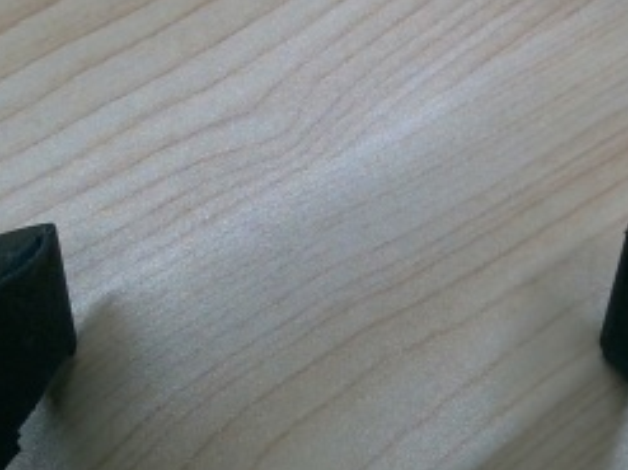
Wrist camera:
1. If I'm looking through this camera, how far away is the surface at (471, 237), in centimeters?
~11 cm
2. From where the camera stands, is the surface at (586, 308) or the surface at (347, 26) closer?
the surface at (586, 308)
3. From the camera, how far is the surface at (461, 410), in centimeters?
~9 cm
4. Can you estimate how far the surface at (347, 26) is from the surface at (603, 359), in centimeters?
~9 cm
